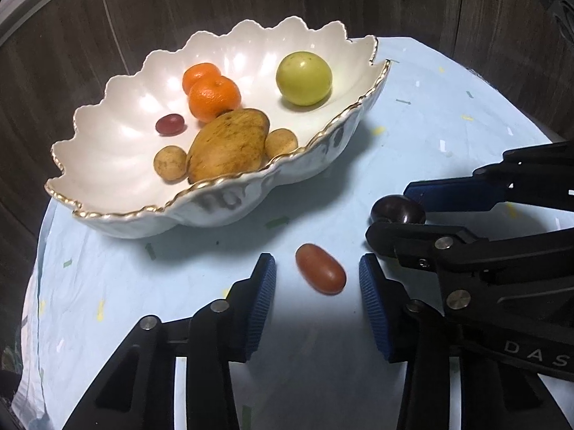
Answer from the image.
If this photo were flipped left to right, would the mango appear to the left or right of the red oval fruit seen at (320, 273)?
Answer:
right
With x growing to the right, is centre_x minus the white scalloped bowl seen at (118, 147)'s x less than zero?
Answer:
no
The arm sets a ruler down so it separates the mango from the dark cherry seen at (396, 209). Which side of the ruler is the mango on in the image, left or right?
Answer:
left
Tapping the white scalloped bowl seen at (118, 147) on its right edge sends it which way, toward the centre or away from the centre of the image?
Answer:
away from the centre
